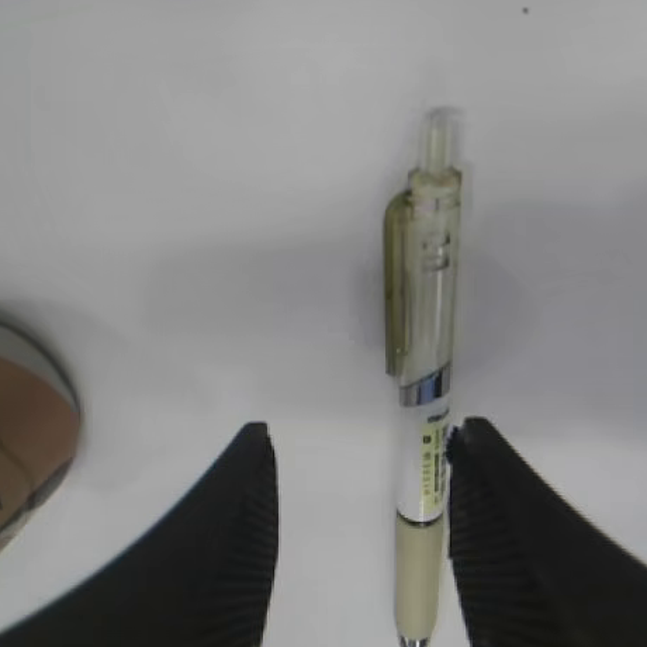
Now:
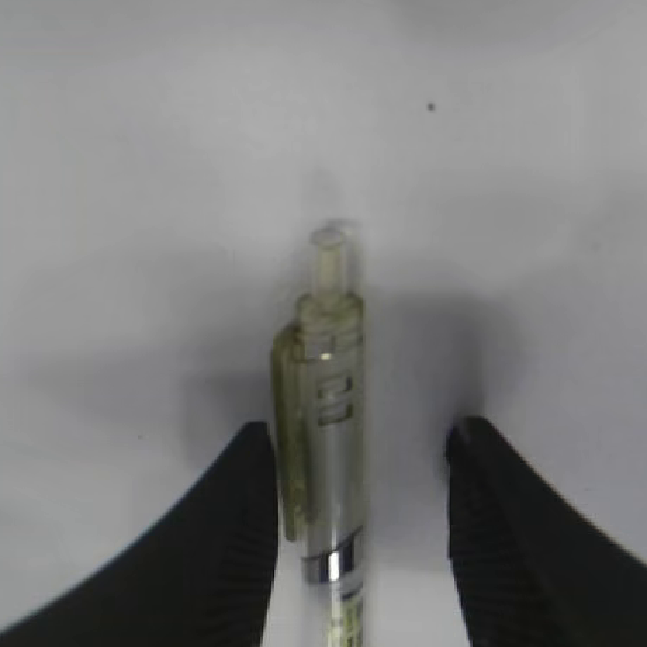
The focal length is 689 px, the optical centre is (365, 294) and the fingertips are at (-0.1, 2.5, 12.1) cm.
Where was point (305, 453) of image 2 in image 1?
[405, 302]
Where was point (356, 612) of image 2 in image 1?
[442, 432]
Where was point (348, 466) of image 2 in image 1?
[442, 309]
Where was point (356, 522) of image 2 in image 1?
[445, 358]
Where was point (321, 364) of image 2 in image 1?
[426, 222]
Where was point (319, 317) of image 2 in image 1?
[426, 183]
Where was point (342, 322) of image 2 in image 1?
[444, 188]
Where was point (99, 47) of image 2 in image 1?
out of view
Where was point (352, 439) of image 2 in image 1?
[448, 286]
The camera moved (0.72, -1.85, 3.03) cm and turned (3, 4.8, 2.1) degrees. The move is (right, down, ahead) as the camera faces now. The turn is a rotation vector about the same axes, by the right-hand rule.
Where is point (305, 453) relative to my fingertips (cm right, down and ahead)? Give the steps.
In image 1: (405, 302)
Lens distortion: small
With the camera's turn undone = (405, 302) rotated by (-3, -4.8, -2.1) degrees = (348, 338)
Disparity in y = 338 - 453 = -115 px
Pixels from centre = 338 - 294 = 44 px
Depth = (focal length * move down - pixels from centre * move ahead) / disparity = (689 * (-1.85) - 44 * 3.03) / (-115) = (-1274.65 - 133.32) / (-115) = -1407.97 / (-115) = 12.2 cm
Right of the camera = (x - centre x) * depth / focal length = (305 - 365) * 12.2 / 689 = -1.1 cm
Down from the camera = (y - centre y) * depth / focal length = (453 - 294) * 12.2 / 689 = 2.8 cm
Offset = (right, down, depth) - fingertips = (-1.1, 2.8, 12.2) - (-0.1, 2.5, 12.1) = (-1.0, 0.3, 0.1) cm
Would closing now pinch that exact spot? yes
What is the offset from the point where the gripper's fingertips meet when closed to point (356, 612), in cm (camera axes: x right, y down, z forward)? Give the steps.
In image 1: (442, 432)
Lens distortion: small
With the camera's turn undone = (442, 432) rotated by (-3, -4.8, -2.1) degrees = (390, 467)
Disparity in y = 467 - 612 = -145 px
Pixels from centre = 467 - 294 = 173 px
Depth = (focal length * move down - pixels from centre * move ahead) / disparity = (689 * (-1.85) - 173 * 3.03) / (-145) = (-1274.65 - 524.19) / (-145) = -1798.84 / (-145) = 12.4 cm
Right of the camera = (x - centre x) * depth / focal length = (356 - 365) * 12.4 / 689 = -0.2 cm
Down from the camera = (y - centre y) * depth / focal length = (612 - 294) * 12.4 / 689 = 5.7 cm
Offset = (right, down, depth) - fingertips = (-0.2, 5.7, 12.4) - (-0.1, 2.5, 12.1) = (-0.1, 3.2, 0.3) cm
Would closing now pinch that exact spot? no
